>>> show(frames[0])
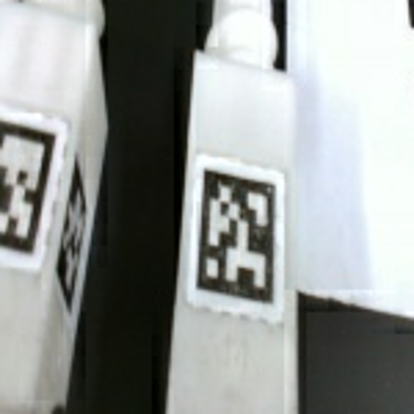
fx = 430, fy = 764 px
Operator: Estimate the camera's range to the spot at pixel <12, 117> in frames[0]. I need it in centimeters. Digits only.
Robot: 11.7
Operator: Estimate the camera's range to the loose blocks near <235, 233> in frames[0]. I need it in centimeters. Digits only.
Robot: 11.3
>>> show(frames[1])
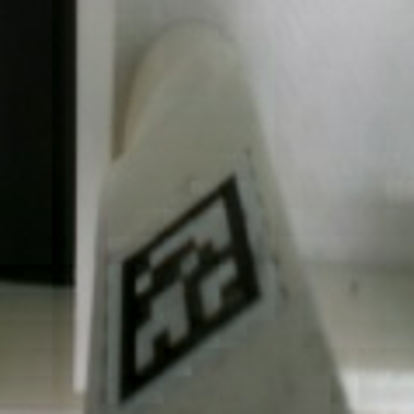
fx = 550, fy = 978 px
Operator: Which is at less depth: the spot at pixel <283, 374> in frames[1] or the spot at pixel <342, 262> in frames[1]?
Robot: spot at pixel <283, 374> in frames[1]
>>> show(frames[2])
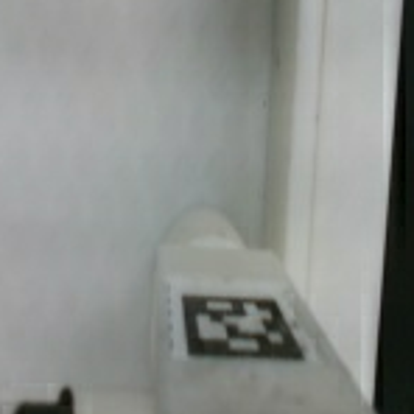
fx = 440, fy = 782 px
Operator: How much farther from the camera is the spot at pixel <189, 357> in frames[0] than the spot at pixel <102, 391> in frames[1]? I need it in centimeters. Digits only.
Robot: 2.5
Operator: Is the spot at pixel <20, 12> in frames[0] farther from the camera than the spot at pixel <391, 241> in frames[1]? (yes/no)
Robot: no
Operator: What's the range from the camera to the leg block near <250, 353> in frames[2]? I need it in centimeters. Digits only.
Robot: 7.4
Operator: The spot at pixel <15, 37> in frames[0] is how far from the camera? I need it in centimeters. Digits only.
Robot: 12.4
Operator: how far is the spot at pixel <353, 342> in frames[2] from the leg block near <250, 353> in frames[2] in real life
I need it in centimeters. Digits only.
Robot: 5.9
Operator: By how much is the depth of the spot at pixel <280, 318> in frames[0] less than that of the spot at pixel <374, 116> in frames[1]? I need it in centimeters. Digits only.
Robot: 3.4
